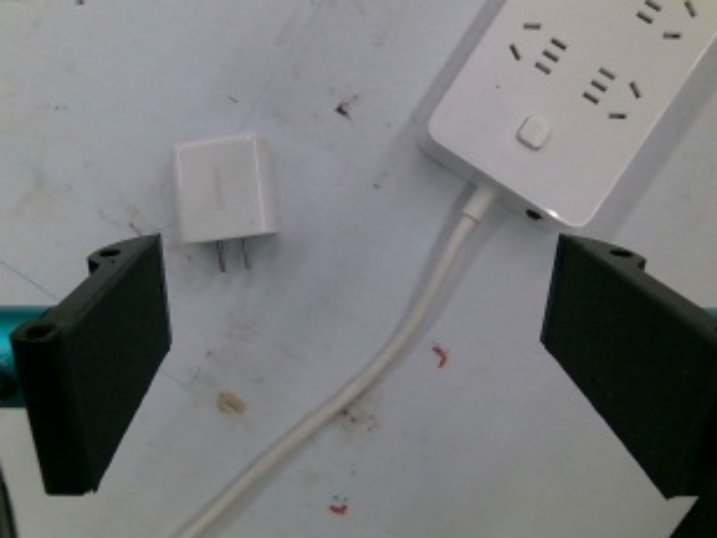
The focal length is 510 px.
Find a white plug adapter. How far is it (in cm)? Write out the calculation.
Location: (226, 192)
Opposite edges: (177, 209), (276, 199)
Size in pixels = √((276 − 177)² + (209 − 199)²) = 100 px
Actual size ≈ 4.8 cm
Depth = focal length × actual size / size in pixels = 510 × 4.8 / 100 = 24.5 cm
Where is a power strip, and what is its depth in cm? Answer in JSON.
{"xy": [573, 85], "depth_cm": 22.4}
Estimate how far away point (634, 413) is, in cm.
8.3
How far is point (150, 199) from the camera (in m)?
0.27
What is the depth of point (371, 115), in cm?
25.9
